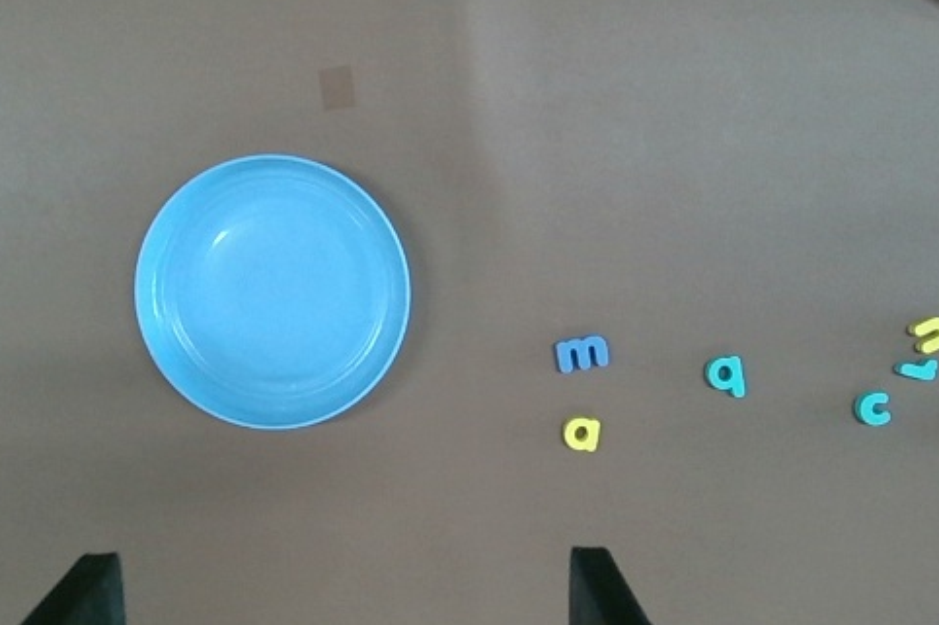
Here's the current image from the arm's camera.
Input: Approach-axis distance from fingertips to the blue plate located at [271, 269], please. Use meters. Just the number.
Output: 0.399
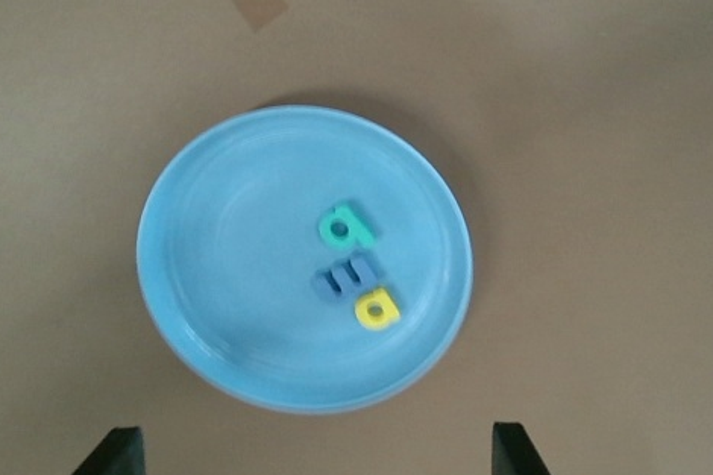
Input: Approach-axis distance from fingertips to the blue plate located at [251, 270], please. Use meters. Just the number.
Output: 0.208
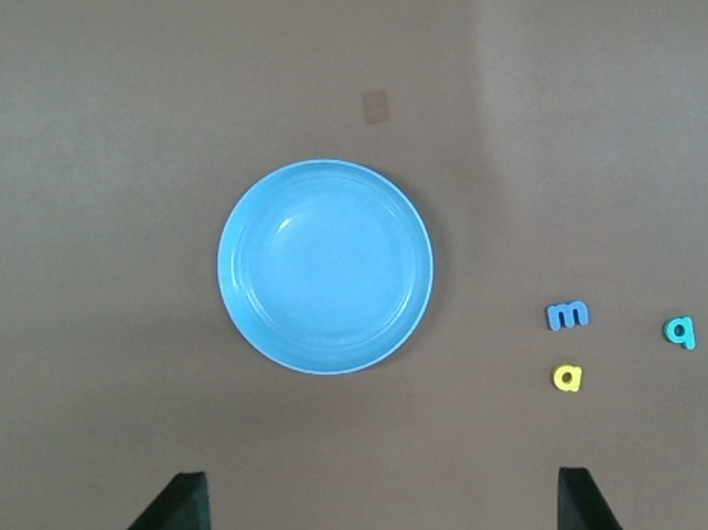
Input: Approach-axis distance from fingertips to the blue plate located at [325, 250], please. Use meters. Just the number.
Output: 0.398
